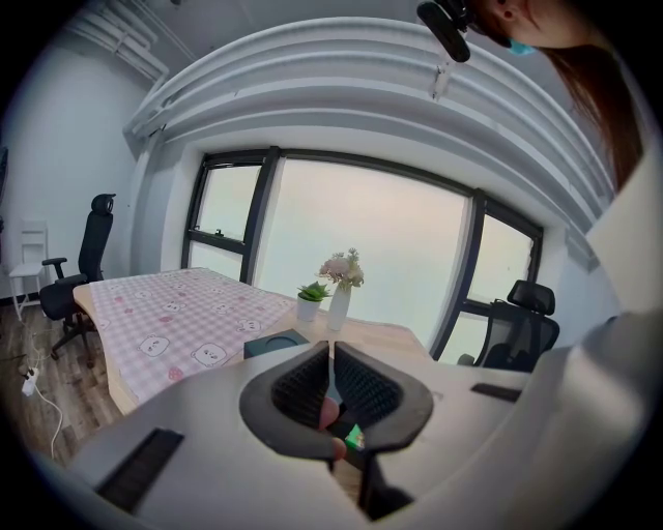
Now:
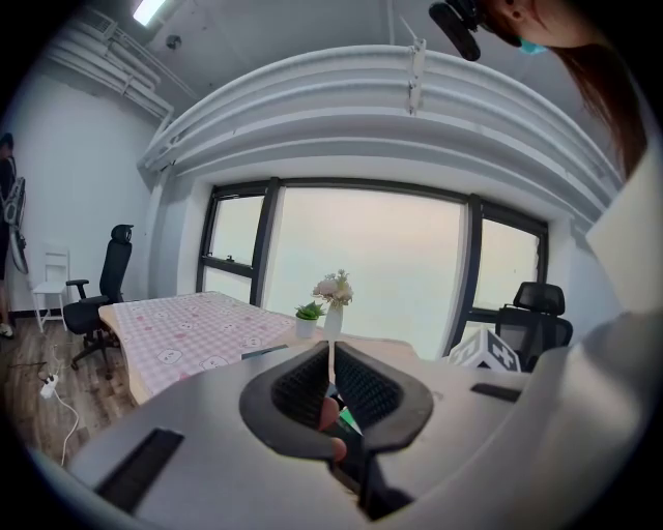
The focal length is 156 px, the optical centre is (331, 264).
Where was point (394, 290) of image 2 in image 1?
[393, 275]
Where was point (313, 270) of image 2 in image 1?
[310, 249]
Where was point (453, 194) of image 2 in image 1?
[460, 186]
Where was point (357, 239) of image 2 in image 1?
[360, 220]
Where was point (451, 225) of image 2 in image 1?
[454, 216]
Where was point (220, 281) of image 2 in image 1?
[207, 256]
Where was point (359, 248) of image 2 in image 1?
[361, 230]
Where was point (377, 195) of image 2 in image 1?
[384, 176]
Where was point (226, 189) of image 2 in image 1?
[219, 158]
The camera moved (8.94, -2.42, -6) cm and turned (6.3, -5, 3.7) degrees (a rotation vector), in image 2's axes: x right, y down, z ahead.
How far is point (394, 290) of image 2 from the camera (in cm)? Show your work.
In image 1: (393, 275)
Lens distortion: small
Corrected for the turn = (393, 275) rotated by (-6.3, 5, -3.7) degrees = (411, 289)
Disparity in x = 411 − 394 = 17 px
Pixels from centre = 411 − 331 = 80 px
Depth = (focal length × move right − pixels from centre × move ahead) / disparity = (156 × 8.94 − 80 × (-6)) / 17 = (1394.64 − (-480)) / 17 = 1874.64 / 17 = 110.3 cm
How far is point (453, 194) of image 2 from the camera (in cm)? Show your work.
In image 1: (460, 186)
Lens distortion: too large to triangulate
Estimated depth ≈ 96.4 cm
